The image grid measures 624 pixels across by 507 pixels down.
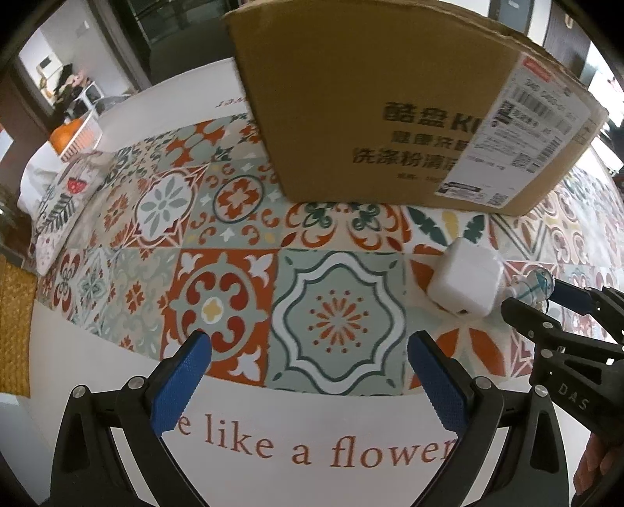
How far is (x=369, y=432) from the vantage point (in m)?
0.127

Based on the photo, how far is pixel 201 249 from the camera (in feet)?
0.619

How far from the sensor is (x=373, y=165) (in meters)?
0.139

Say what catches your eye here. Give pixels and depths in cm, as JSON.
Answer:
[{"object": "patterned tablecloth", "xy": [218, 218], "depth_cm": 19.8}, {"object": "white cube-shaped plastic charger", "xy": [464, 281], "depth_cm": 12.6}]

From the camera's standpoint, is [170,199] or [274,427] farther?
[170,199]

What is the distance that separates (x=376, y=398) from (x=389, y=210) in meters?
0.140

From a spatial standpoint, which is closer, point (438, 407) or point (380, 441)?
point (438, 407)

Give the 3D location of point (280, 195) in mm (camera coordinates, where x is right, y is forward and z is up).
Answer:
(-25, 198, 60)

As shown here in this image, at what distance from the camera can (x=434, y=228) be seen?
172 millimetres

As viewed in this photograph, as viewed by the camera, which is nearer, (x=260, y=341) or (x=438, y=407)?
(x=438, y=407)

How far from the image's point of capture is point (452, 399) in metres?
0.063

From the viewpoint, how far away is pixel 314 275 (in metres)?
0.169

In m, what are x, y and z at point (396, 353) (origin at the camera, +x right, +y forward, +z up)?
(0.058, 0.144, -0.058)

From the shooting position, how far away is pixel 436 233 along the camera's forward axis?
0.558 ft

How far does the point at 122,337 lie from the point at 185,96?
0.411m

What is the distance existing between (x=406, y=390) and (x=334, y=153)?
6.21 inches

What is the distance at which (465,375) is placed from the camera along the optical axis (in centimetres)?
6.8

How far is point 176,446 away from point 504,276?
0.997 ft
